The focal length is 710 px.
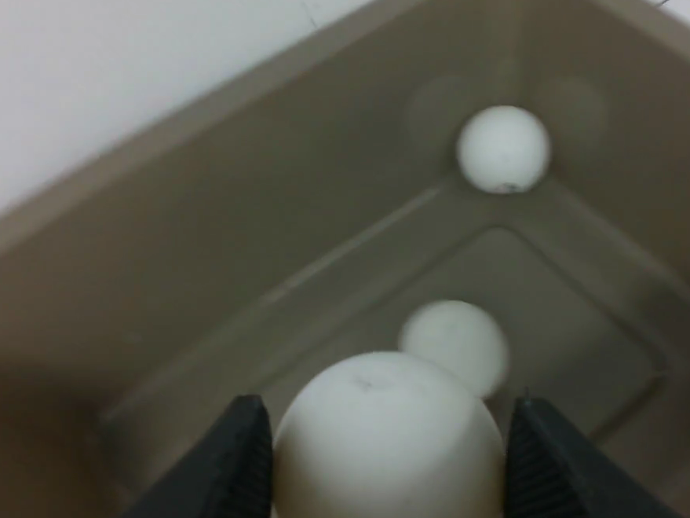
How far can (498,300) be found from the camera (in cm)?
29.8

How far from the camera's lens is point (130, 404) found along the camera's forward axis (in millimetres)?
290

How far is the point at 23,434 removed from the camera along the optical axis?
25.7 cm

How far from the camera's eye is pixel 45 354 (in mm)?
255

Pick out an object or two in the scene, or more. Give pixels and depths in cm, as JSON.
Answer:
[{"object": "olive-grey box", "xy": [105, 243], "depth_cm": 24.2}, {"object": "white table tennis ball", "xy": [384, 453], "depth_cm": 10.6}]

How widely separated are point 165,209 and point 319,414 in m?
0.15

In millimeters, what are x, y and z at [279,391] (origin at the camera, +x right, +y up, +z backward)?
(-26, -54, -287)

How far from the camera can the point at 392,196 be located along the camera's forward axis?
0.32 m

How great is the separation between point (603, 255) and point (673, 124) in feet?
0.22

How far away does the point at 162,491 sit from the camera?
3.36 inches

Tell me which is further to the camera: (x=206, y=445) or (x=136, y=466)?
(x=136, y=466)

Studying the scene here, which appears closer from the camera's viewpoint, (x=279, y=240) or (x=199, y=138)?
(x=199, y=138)

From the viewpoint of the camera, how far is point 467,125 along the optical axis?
31.3cm

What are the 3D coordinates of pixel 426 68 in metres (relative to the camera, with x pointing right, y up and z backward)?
(0.032, 0.075, -0.279)

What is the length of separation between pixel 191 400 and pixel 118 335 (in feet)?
0.14

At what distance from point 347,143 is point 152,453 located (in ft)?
0.47

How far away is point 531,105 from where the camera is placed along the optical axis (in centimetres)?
31.2

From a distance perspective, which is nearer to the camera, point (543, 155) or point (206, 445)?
point (206, 445)
